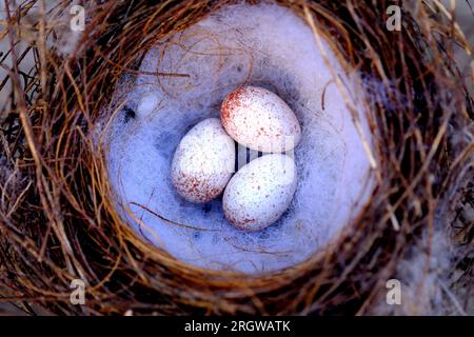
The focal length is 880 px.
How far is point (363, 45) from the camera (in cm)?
15.2
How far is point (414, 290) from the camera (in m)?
0.146
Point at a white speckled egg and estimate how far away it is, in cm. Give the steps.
Pixel: (203, 161)
Endpoints: (191, 201), (216, 118)
Apparent size = √((216 − 191)² + (201 − 118)²) = 87 px
Physical size ≈ 1.7 cm
Depth = focal length × physical size ÷ apparent size = 880 × 1.7 ÷ 87 = 17.2 cm
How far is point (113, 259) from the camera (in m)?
0.152
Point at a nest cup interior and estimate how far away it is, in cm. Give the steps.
Pixel: (199, 99)
Endpoints: (109, 171), (363, 105)
Apparent size = √((363 − 109)² + (171 − 105)²) = 262 px
Physical size ≈ 5.1 cm
Depth = focal length × physical size ÷ apparent size = 880 × 5.1 ÷ 262 = 17.1 cm
